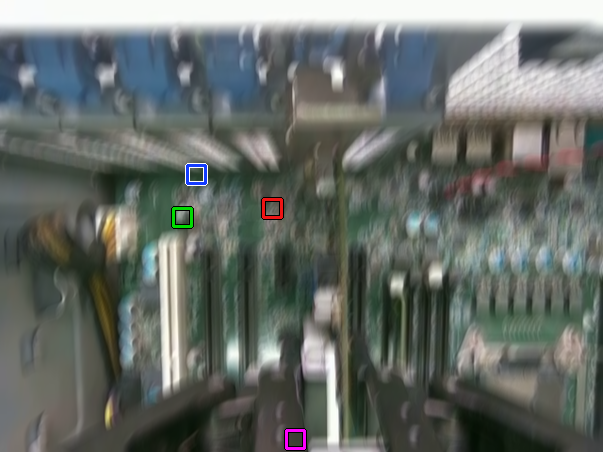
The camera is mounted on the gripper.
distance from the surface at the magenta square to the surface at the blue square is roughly 0.16 meters
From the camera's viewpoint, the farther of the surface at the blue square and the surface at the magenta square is the surface at the blue square.
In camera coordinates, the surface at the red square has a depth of 0.21 meters.
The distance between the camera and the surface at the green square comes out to 0.20 meters.
